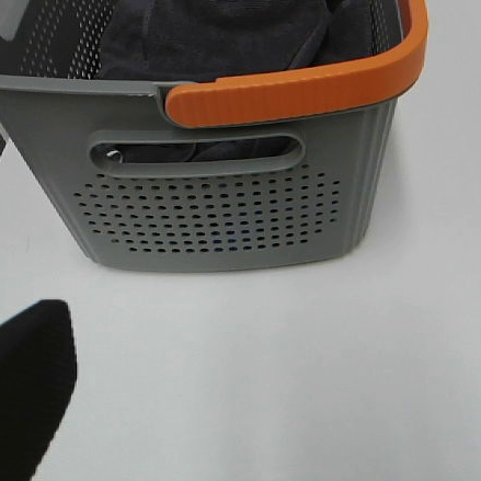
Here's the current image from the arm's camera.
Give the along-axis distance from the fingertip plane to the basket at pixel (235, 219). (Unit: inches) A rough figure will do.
9 in
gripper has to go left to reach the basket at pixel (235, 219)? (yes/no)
Yes
